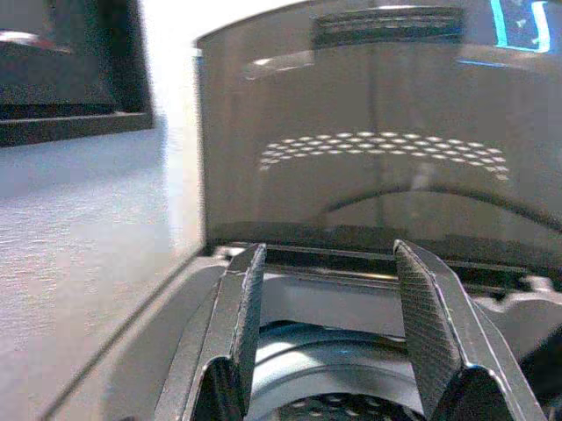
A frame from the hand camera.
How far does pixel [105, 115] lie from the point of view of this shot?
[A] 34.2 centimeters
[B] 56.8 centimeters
[B] 56.8 centimeters
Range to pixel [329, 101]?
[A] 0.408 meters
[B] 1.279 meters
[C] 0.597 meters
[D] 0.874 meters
[A] 0.408 meters
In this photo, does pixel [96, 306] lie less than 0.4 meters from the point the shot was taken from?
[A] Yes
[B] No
[B] No
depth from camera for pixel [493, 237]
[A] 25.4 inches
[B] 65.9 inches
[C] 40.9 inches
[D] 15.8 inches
[D] 15.8 inches
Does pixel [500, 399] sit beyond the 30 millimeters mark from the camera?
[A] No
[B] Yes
[B] Yes
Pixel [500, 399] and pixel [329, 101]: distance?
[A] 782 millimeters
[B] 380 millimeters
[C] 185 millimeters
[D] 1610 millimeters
[B] 380 millimeters
